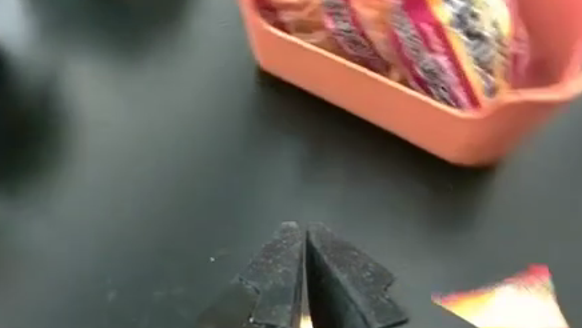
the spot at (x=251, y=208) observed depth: 25.0 centimetres
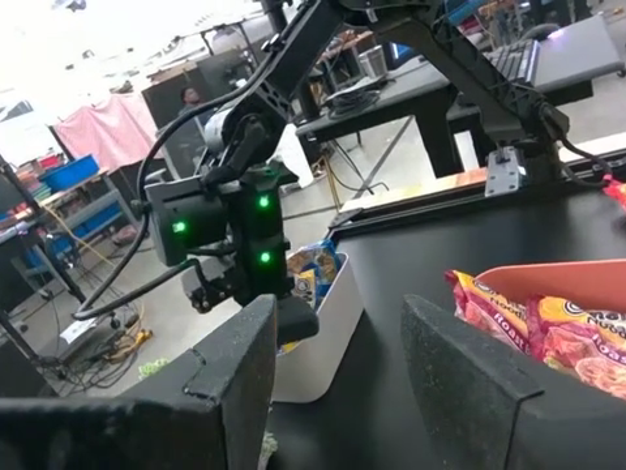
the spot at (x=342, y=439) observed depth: 41.5 centimetres
